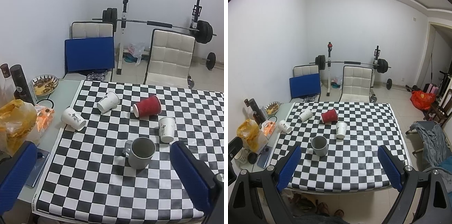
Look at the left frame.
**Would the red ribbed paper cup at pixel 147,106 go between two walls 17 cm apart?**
Yes

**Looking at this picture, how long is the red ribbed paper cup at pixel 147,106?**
12.9 cm

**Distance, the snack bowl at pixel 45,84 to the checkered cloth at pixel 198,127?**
82.4 cm

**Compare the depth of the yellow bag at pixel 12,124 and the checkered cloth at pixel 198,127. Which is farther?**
The checkered cloth

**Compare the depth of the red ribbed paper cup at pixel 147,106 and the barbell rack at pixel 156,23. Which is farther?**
The barbell rack

